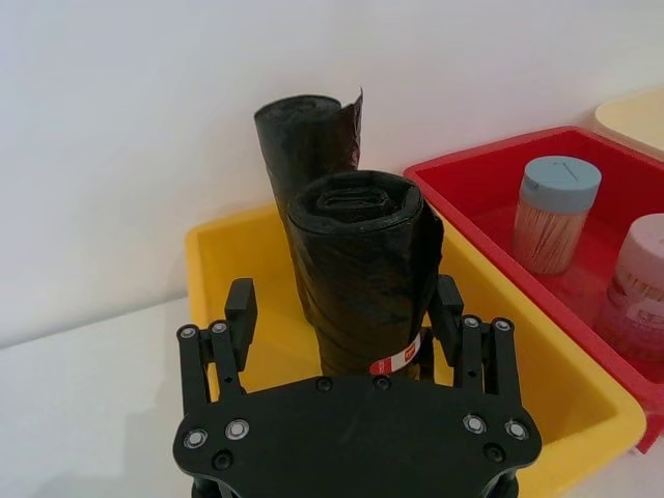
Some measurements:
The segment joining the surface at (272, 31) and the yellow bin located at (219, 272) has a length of 18.4 cm.
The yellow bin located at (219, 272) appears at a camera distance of 33.4 cm.
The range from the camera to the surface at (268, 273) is 35.4 cm.
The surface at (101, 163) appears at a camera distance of 29.2 cm.
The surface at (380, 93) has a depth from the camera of 32.6 cm.
